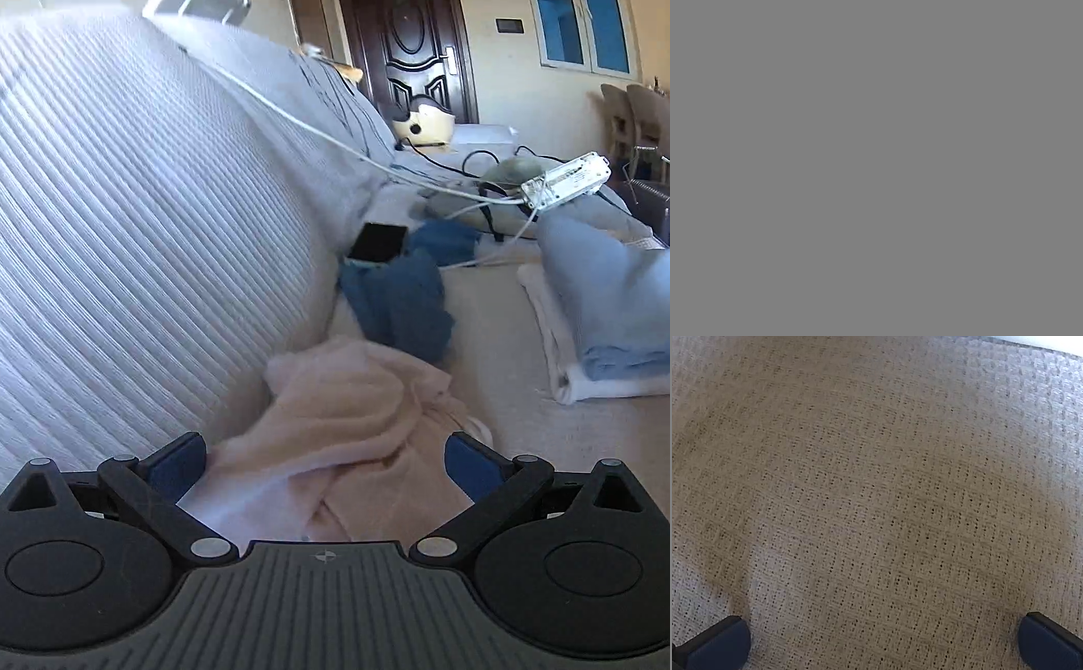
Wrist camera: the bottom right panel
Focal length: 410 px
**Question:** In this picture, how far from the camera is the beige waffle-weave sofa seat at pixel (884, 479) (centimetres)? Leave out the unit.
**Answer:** 17.1

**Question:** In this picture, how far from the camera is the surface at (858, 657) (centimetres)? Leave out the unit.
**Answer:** 13.9

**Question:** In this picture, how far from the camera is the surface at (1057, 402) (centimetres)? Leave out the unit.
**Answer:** 19.1

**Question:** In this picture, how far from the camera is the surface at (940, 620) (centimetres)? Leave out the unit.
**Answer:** 14.5

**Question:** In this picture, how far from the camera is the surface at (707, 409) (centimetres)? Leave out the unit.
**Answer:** 19.0

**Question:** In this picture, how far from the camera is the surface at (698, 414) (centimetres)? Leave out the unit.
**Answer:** 18.8

